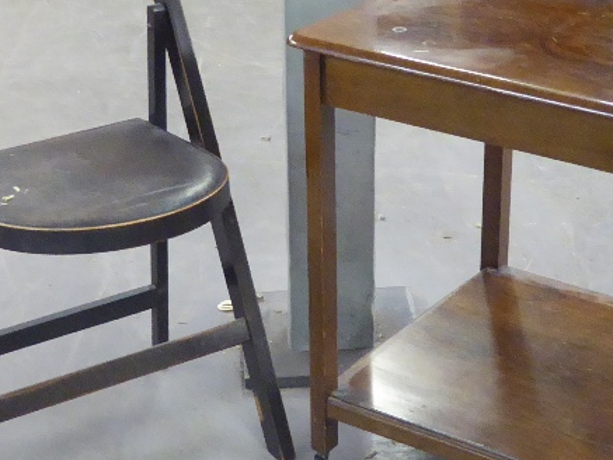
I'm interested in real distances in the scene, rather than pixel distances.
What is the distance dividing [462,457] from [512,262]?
0.88m

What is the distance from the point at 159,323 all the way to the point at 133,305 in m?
0.15

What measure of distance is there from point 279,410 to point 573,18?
774mm

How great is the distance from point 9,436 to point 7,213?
0.53 metres

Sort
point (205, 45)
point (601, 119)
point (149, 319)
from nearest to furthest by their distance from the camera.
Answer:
1. point (601, 119)
2. point (149, 319)
3. point (205, 45)

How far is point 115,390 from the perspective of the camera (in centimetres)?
252

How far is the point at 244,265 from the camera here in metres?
2.26

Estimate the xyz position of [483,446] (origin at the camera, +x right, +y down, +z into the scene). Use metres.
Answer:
(0.25, 0.31, 2.06)

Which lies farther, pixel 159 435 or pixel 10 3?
pixel 10 3

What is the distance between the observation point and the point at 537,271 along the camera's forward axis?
9.45 ft

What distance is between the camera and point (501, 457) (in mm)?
2040

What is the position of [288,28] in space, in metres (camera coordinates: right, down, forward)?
(-0.03, -0.33, 2.36)

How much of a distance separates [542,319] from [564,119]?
2.33 feet

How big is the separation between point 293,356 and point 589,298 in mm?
531

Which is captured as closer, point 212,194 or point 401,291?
point 212,194

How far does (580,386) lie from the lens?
7.26 feet

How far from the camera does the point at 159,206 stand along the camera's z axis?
2.04 meters

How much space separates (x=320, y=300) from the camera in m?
2.13

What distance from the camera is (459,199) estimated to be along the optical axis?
321cm

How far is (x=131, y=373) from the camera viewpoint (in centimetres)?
220

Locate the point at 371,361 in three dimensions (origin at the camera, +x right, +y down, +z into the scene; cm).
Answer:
(10, 21, 229)

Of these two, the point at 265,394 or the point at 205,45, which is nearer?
the point at 265,394

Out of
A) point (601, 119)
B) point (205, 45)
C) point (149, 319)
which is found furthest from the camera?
point (205, 45)
